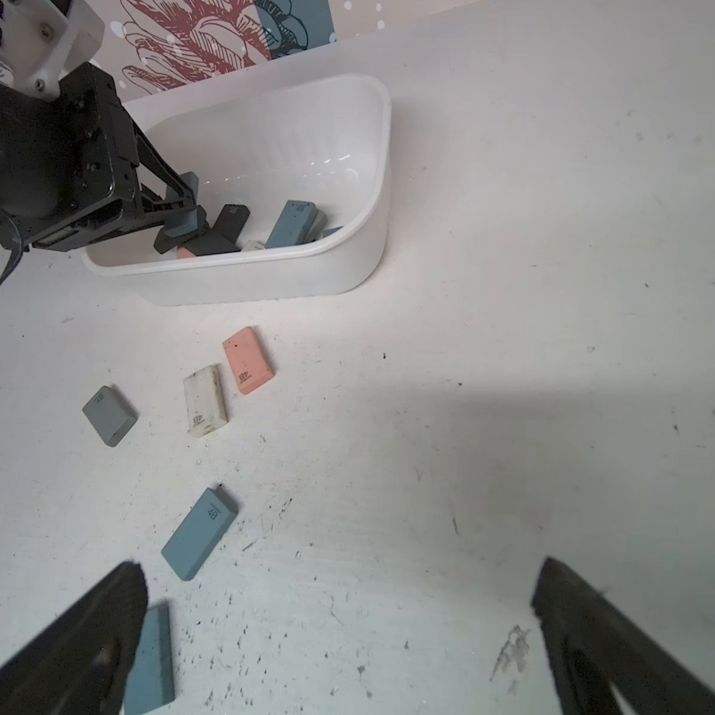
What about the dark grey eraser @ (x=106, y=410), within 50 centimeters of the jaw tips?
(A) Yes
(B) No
(A) Yes
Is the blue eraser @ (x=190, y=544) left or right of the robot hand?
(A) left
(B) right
(A) left
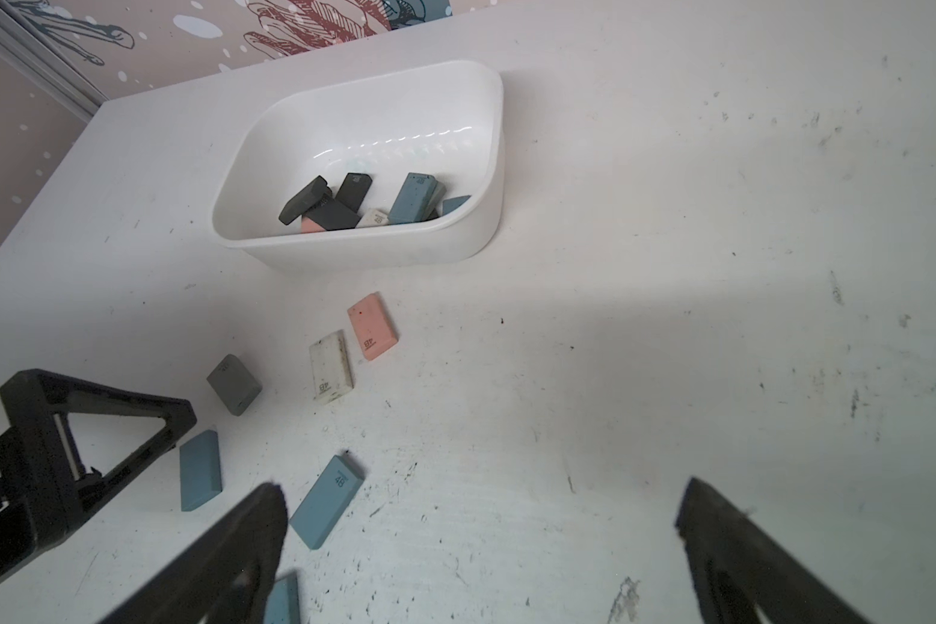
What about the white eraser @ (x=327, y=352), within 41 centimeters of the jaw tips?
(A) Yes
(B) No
(A) Yes
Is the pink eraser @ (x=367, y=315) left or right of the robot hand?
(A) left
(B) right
(A) left
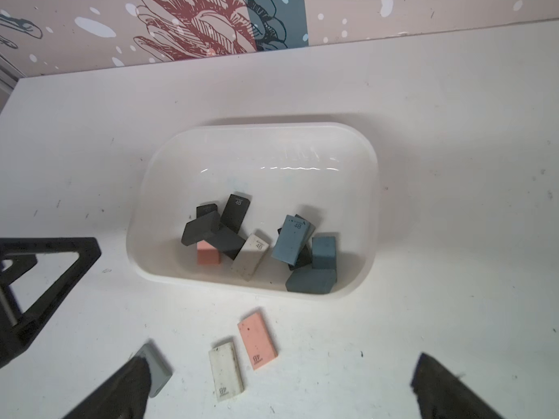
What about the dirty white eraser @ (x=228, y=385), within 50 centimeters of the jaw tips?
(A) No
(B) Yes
(B) Yes
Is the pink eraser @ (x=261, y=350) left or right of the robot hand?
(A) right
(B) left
(B) left
